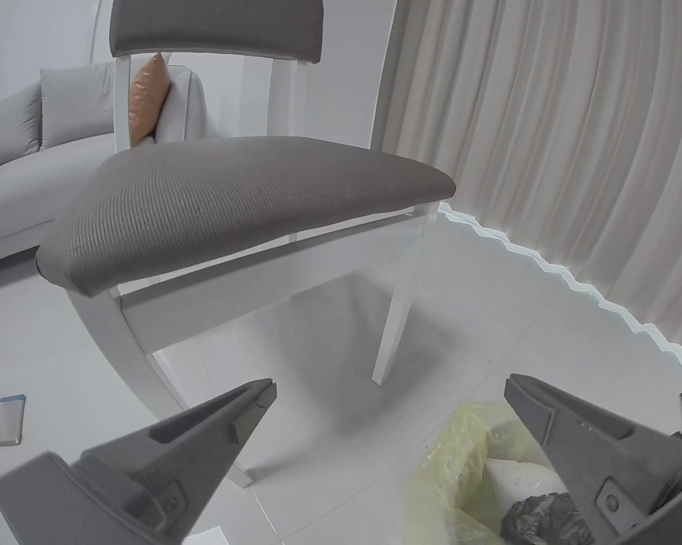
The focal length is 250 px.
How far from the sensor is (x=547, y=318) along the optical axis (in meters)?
0.710

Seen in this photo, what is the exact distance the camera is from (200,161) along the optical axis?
214mm

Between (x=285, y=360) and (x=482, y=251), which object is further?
(x=482, y=251)

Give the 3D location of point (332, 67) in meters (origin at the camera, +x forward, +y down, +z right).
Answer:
(1.458, -1.459, -0.112)

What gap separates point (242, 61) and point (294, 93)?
547mm

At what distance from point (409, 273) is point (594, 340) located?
887 millimetres

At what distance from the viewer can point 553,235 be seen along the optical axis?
992mm

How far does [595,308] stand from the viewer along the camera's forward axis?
764mm

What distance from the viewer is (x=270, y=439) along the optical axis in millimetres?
405

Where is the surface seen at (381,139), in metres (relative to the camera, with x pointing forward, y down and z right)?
(1.880, -1.104, 0.313)

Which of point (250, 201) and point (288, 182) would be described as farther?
point (288, 182)

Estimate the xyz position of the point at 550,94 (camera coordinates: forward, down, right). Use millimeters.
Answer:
(792, -918, 1033)

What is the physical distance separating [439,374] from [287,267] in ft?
1.655

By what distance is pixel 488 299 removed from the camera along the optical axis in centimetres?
79.0

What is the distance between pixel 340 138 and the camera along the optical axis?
1.819 metres

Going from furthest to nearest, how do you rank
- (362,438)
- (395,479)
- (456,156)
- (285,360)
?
1. (456,156)
2. (285,360)
3. (362,438)
4. (395,479)

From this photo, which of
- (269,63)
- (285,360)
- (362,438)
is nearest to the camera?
(362,438)

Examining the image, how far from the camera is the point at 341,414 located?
17.97 inches

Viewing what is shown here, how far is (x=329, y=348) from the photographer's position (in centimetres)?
59.4

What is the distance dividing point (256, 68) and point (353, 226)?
94.7 cm

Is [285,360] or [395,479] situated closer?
[395,479]

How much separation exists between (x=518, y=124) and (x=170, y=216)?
4.953 ft

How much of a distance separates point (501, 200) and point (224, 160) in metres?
1.449
